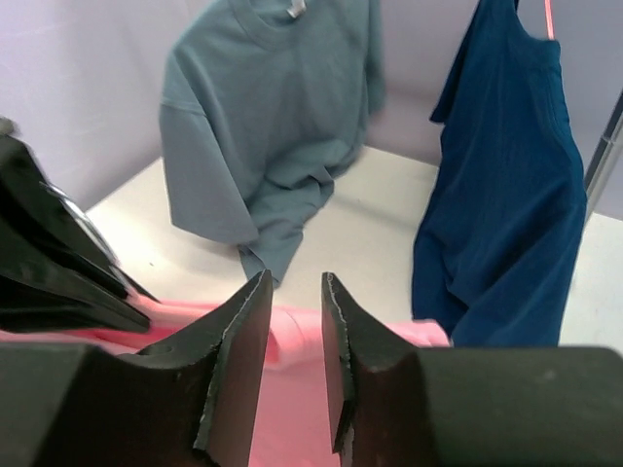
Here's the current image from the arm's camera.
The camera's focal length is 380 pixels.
distance camera the pink cloth near (x=296, y=336)
Answer in a sentence.
=> It's roughly 20.3 cm from the lens.
distance camera the spot at pixel (x=393, y=251)
Answer in a sentence.
=> It's roughly 66.1 cm from the lens.
distance camera the spot at pixel (x=200, y=126)
Answer in a sentence.
=> It's roughly 47.4 cm from the lens.
distance camera the spot at pixel (x=157, y=237)
Answer in a sentence.
=> It's roughly 74.8 cm from the lens.
distance camera the spot at pixel (x=157, y=94)
Answer in a sentence.
=> It's roughly 89.8 cm from the lens.
